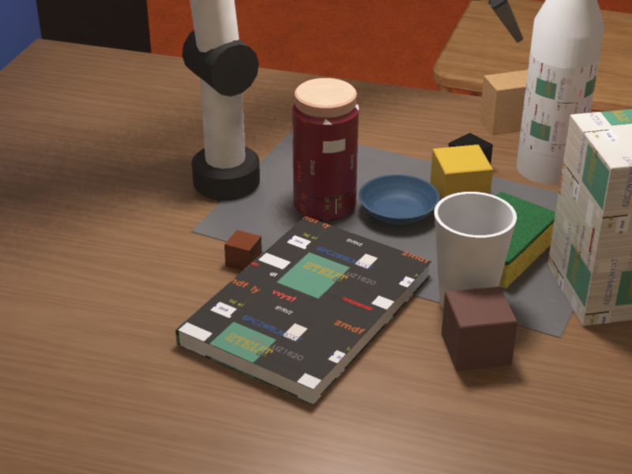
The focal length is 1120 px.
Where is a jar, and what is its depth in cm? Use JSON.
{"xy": [325, 148], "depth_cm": 117.7}
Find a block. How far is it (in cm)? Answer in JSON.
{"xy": [242, 250], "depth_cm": 114.8}
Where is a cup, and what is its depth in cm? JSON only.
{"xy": [470, 252], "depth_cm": 104.2}
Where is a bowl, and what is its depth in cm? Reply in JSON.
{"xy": [399, 198], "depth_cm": 126.8}
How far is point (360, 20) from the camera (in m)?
3.474
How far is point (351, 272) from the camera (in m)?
1.128
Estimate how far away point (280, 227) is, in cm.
122.8
